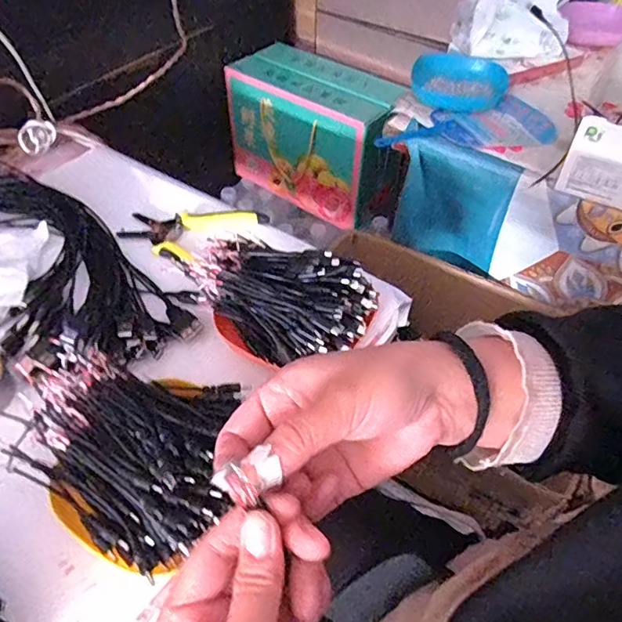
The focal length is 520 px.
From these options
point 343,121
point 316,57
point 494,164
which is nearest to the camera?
point 494,164

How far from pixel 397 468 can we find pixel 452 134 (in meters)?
0.555

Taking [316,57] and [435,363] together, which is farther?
[316,57]

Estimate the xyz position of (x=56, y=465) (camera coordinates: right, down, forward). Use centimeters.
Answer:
(-18.7, 11.4, 38.0)

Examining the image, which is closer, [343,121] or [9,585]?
[9,585]

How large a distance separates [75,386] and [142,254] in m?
0.209

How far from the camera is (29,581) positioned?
0.360 metres

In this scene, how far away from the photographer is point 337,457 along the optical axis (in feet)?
0.927

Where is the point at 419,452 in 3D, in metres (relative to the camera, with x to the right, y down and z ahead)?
(0.058, 0.075, 0.275)

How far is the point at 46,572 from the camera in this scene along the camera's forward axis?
1.192 feet

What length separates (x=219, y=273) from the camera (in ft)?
1.533

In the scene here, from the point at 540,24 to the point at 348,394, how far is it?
0.790 m

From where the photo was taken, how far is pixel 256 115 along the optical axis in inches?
39.70

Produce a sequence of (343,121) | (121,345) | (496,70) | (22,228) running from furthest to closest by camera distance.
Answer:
1. (343,121)
2. (496,70)
3. (22,228)
4. (121,345)

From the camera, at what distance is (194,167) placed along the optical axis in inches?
43.09

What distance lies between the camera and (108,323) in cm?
47.4

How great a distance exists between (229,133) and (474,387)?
91.8 centimetres

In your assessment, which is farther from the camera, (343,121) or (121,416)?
(343,121)

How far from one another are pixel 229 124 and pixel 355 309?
71.9cm

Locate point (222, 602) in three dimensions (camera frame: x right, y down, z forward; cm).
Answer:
(-3.9, 12.8, 22.8)

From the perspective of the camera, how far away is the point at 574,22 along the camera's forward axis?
0.962 m

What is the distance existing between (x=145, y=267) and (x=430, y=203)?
1.424 ft

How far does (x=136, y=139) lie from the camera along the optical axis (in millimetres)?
1046
